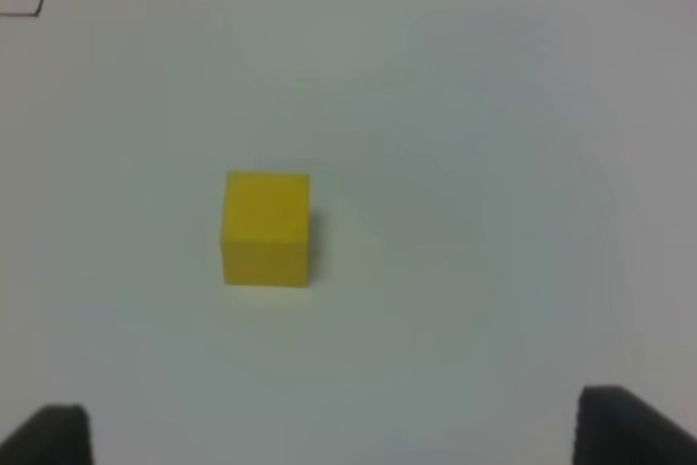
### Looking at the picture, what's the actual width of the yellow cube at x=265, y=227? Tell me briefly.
The yellow cube at x=265, y=227 is roughly 3.9 cm across.

